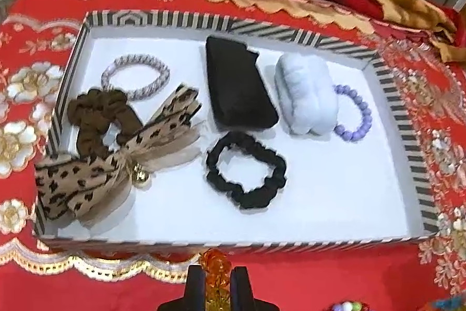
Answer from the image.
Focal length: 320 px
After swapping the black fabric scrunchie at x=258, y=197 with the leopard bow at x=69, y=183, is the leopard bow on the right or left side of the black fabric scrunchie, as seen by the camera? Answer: right
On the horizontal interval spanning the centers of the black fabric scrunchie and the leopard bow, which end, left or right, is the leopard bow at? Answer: left
